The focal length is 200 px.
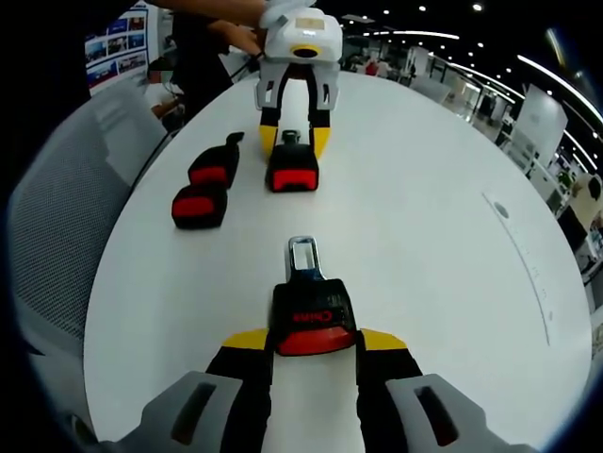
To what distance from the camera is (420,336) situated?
0.125 meters

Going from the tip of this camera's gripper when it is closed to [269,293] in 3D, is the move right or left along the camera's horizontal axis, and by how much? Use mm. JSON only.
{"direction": "left", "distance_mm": 32}

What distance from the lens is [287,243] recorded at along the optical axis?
173 mm

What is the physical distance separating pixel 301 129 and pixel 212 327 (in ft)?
1.063

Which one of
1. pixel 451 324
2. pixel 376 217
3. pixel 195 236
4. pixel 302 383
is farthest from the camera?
pixel 376 217

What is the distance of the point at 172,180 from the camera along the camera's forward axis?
225mm

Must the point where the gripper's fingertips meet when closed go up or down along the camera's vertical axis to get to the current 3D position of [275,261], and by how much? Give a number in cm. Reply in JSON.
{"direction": "up", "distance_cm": 3.8}

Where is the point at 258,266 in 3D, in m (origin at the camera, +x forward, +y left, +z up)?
(0.157, 0.040, -0.027)

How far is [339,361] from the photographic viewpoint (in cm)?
11.5

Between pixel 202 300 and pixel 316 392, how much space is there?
0.108 metres

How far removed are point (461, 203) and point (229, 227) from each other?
307 millimetres

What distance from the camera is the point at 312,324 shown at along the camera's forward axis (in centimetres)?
10.5

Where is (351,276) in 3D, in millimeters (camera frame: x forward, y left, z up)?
(157, -36, -34)

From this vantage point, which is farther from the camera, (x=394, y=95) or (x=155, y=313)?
(x=394, y=95)

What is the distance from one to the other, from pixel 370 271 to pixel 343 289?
48 mm

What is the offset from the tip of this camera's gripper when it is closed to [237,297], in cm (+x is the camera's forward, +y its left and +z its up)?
(1.5, 5.7, 1.3)

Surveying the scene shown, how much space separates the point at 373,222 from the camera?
193 millimetres

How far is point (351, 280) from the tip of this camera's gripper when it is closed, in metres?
0.049

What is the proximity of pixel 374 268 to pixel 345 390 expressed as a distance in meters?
0.101

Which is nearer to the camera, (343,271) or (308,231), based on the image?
(343,271)

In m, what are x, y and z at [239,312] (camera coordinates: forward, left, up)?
(0.133, 0.050, -0.058)

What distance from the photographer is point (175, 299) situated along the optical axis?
0.434ft

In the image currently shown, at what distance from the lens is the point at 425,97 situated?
860 millimetres

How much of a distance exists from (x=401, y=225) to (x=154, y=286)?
0.250 metres

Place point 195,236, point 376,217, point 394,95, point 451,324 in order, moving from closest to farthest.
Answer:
point 451,324 < point 195,236 < point 376,217 < point 394,95

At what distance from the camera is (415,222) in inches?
7.76
